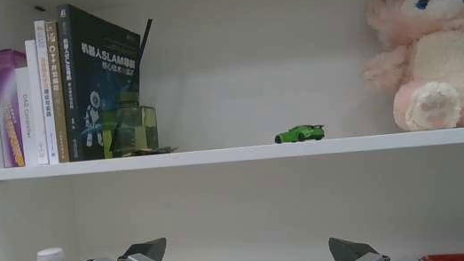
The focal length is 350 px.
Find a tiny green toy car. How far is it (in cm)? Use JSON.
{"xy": [304, 132], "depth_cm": 49.6}
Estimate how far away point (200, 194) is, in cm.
73.3
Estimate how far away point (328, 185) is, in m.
0.681
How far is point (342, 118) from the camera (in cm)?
66.8
